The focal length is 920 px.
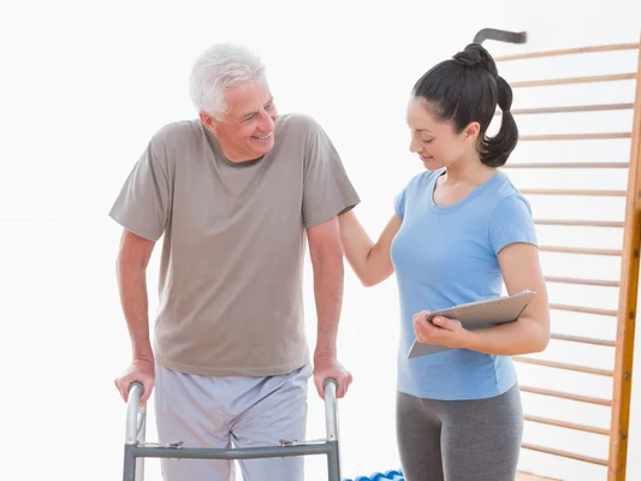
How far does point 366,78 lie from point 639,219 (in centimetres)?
167

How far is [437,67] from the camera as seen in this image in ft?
6.66

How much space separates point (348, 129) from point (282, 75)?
47 cm

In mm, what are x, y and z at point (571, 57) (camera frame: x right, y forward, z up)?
(1059, 3860, 773)

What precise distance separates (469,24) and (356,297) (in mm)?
1492

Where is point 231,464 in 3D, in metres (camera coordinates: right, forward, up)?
(-0.21, 2.21, -0.54)

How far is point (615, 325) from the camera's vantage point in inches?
147

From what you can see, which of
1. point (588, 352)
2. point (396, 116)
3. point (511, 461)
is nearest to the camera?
point (511, 461)

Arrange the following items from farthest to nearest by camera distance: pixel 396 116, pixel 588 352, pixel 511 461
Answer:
pixel 396 116
pixel 588 352
pixel 511 461

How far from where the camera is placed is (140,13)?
3.91m

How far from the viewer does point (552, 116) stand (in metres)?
3.97

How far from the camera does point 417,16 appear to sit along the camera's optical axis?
14.7ft

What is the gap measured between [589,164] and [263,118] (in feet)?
6.22

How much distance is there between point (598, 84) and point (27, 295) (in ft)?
8.59

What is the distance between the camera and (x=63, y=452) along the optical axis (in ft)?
12.4

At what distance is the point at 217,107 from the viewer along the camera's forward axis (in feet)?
6.60

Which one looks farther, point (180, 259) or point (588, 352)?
point (588, 352)

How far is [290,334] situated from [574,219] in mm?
2073

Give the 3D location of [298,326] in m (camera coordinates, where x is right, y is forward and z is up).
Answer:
(-0.05, 2.20, -0.21)

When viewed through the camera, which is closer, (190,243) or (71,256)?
(190,243)

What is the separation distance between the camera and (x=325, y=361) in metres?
2.12

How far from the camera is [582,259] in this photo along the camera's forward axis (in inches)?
152

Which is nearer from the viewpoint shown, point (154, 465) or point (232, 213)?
point (232, 213)
